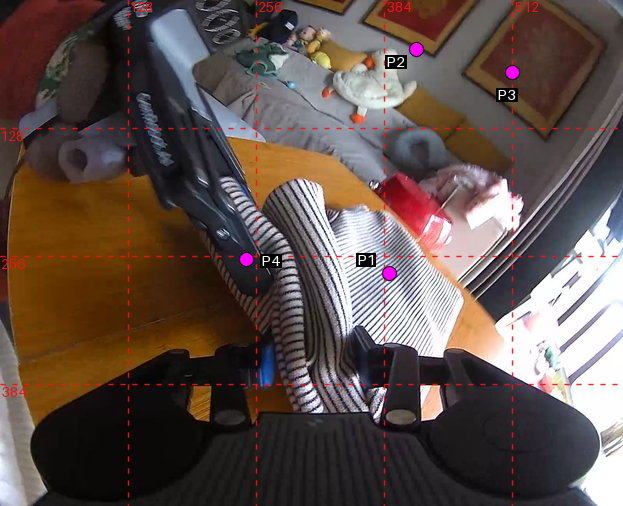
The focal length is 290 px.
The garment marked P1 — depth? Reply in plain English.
The garment marked P1 has a depth from the camera of 28 cm.
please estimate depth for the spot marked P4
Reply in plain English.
From where the picture was taken, the spot marked P4 is about 13 cm away.
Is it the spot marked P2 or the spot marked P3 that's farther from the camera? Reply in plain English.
For the spot marked P2 versus the spot marked P3, the deeper object is the spot marked P2.
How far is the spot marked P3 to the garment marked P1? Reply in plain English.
The vector from the spot marked P3 to the garment marked P1 has a length of 193 cm.
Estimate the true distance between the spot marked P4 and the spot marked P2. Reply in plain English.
The spot marked P4 and the spot marked P2 sit about 216 cm from each other.
